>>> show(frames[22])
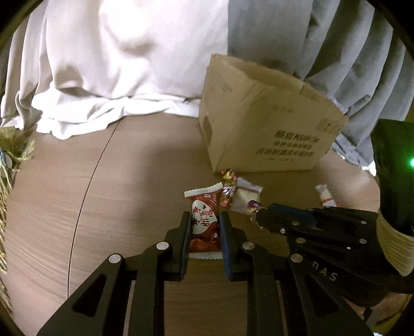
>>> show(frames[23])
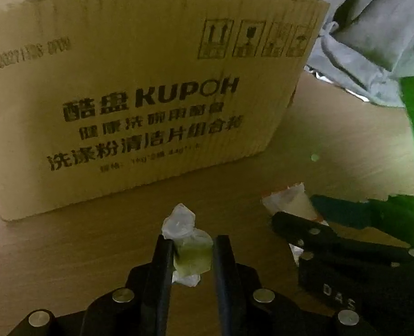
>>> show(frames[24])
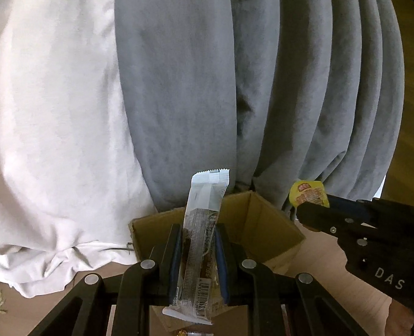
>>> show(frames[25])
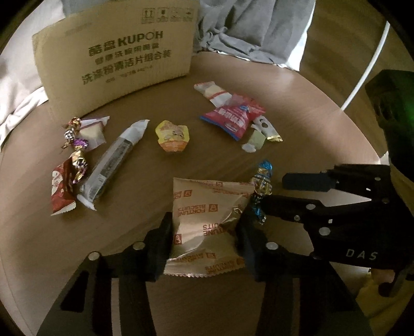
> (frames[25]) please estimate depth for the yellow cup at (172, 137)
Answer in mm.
149 mm
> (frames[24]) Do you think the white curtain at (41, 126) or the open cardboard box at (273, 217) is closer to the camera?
the white curtain
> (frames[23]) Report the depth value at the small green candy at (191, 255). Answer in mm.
118 mm
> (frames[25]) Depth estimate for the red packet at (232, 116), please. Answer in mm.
181 mm
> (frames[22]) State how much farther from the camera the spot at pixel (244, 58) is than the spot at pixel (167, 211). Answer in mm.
72 mm
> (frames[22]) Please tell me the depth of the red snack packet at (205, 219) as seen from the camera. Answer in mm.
115 mm
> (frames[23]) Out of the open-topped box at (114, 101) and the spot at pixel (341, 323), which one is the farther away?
the open-topped box at (114, 101)
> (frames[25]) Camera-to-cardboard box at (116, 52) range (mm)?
126 mm
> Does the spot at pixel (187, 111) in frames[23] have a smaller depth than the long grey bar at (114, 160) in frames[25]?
no
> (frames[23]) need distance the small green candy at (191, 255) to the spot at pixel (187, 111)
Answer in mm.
85 mm
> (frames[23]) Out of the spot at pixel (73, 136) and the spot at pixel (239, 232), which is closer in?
the spot at pixel (73, 136)
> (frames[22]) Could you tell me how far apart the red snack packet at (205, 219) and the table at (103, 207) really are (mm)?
146 mm
